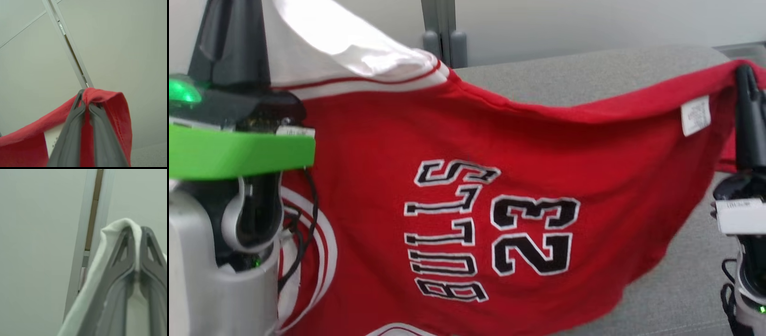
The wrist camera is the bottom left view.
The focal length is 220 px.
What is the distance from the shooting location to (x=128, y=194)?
0.693m

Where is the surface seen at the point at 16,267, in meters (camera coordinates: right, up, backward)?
(-0.181, -0.037, -0.657)

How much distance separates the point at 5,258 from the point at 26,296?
12.2cm

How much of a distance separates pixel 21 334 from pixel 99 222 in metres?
0.390

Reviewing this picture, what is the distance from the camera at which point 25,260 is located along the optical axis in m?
0.659

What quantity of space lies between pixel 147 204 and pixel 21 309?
0.506 metres

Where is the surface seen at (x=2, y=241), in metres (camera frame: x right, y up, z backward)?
(-0.214, 0.033, -0.638)

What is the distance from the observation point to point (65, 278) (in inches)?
27.25

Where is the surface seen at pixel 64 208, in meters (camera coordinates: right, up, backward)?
(-0.054, 0.133, -0.659)

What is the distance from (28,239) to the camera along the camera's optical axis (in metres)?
0.652

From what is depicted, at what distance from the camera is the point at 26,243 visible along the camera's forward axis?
25.69 inches

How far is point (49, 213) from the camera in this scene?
653 mm

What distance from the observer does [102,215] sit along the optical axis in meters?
0.684

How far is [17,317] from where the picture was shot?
0.677 metres

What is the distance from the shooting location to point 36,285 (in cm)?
67.7

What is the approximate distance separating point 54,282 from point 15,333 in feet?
0.560
